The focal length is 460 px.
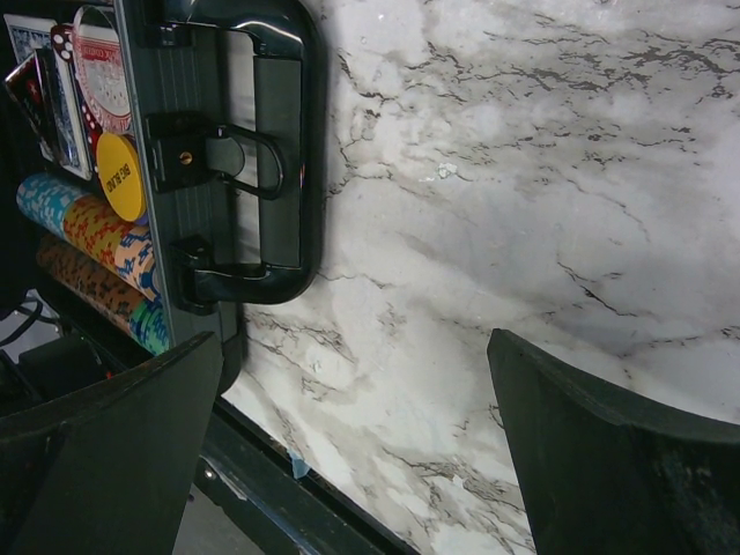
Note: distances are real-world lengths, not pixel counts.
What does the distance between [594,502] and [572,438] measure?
1.2 cm

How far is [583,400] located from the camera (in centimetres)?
8.5

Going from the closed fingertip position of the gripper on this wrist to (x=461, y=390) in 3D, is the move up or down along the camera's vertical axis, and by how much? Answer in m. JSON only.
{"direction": "down", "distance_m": 0.028}

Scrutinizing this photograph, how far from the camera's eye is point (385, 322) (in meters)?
0.209

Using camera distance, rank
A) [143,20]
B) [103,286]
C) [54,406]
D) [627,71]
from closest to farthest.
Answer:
[54,406], [627,71], [143,20], [103,286]

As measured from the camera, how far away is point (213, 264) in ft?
0.720

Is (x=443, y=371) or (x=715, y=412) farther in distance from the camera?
(x=443, y=371)

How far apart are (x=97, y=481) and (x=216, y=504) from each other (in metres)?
0.396

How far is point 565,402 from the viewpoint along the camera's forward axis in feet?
0.292

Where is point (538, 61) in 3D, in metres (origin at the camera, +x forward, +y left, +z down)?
(0.133, -0.049, -0.064)

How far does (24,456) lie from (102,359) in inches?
17.54

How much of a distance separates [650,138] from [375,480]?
0.218 metres

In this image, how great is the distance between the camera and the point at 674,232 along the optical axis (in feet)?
0.417

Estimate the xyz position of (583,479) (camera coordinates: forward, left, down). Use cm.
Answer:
(8.2, -3.8, 3.6)

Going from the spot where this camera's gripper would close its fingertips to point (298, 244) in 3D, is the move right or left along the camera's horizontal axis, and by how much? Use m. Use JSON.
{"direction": "left", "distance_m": 0.027}

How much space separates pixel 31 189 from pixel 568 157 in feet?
1.135

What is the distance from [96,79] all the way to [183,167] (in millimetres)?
82

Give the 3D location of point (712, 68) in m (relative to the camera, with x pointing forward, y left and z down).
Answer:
(0.110, -0.083, -0.052)

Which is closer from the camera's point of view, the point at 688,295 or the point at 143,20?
the point at 688,295

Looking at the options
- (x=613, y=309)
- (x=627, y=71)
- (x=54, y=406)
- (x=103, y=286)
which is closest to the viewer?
(x=54, y=406)

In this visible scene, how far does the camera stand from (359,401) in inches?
9.54

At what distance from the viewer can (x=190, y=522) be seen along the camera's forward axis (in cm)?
49.8

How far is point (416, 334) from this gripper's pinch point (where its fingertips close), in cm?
5.7

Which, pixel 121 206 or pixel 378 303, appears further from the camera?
pixel 121 206

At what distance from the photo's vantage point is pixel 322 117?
185 mm

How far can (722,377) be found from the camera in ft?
0.435

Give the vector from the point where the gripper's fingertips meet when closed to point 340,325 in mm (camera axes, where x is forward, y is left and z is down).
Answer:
(81, 10, 3)
